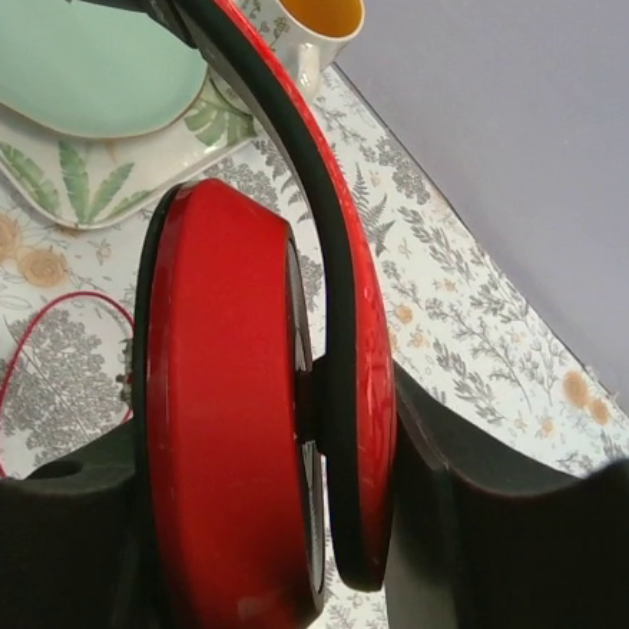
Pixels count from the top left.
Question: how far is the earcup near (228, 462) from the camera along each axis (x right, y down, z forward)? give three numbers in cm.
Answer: (-1.0, 2.2, 7.1)

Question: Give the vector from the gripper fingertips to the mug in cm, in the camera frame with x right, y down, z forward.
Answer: (-0.3, -25.8, 30.8)

